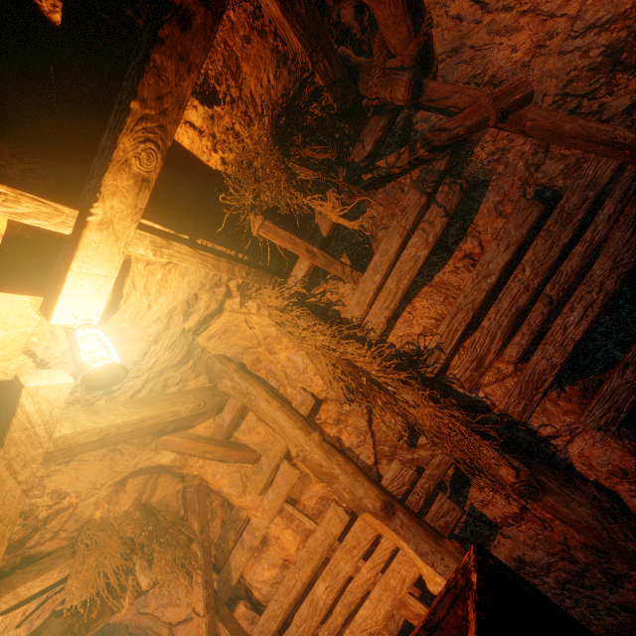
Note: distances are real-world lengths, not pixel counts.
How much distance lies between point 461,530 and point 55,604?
522 cm

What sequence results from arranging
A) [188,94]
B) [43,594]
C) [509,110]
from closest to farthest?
1. [188,94]
2. [509,110]
3. [43,594]

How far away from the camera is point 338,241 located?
4141 millimetres

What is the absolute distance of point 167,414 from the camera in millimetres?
3301

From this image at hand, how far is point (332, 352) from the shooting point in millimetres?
3121

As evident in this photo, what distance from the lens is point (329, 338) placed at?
130 inches

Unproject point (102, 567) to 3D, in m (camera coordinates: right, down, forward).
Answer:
(-2.23, 2.59, 3.29)

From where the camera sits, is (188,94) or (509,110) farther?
(509,110)

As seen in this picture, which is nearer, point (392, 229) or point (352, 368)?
point (352, 368)

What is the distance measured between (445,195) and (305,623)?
193 inches

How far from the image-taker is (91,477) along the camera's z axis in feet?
11.2

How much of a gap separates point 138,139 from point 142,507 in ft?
13.6

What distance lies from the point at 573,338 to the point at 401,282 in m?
1.55

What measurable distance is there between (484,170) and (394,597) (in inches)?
176

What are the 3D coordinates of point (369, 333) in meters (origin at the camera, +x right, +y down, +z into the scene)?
(0.56, 0.17, 3.49)

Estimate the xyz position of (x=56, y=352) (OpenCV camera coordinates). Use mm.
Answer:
(-1980, 259, 2404)

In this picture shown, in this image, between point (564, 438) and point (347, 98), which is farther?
point (347, 98)

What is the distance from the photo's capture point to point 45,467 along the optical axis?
3.02m

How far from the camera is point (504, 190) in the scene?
3.23 metres

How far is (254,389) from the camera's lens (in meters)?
3.81

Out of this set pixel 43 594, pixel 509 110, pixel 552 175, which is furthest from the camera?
pixel 43 594

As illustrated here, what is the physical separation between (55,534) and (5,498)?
5.34ft

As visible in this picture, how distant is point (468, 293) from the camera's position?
3.08 metres
